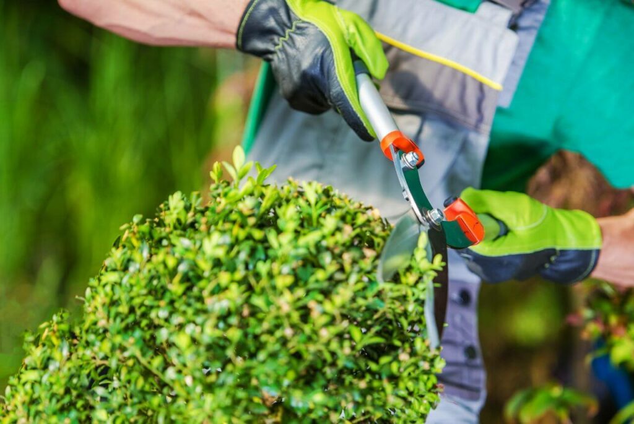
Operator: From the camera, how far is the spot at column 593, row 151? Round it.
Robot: around 134cm
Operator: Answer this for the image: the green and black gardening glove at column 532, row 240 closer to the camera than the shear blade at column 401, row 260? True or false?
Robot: false
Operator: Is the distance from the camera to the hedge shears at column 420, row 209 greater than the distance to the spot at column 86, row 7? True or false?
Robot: false
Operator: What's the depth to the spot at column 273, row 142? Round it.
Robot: around 133cm
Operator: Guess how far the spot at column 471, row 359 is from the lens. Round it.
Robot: around 130cm
